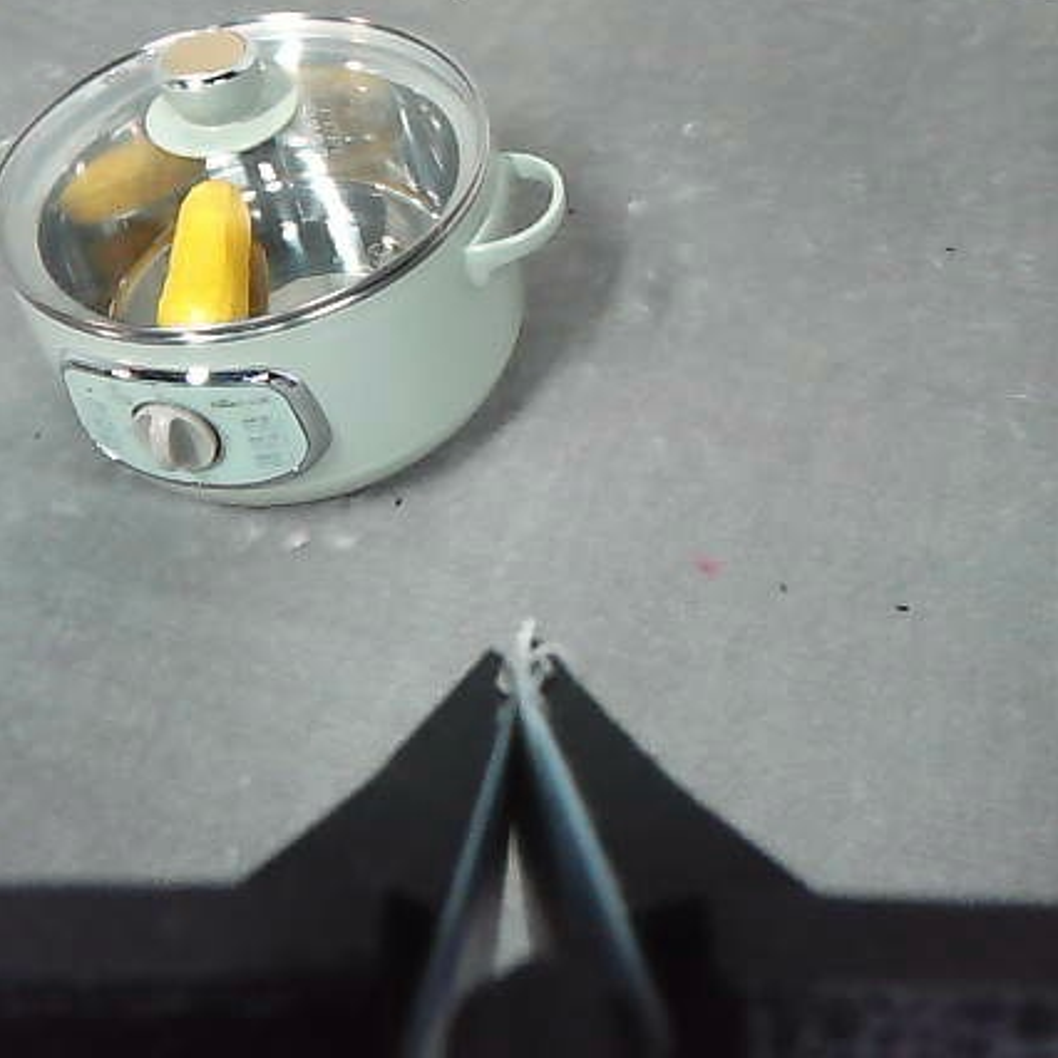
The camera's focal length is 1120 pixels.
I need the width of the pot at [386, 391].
Probably around 8.8 in.

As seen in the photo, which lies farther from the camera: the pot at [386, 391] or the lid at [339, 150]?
The lid is the more distant one.

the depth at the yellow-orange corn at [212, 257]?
22.2 in, roughly.

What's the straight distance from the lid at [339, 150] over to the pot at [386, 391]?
Roughly 6.4 in.

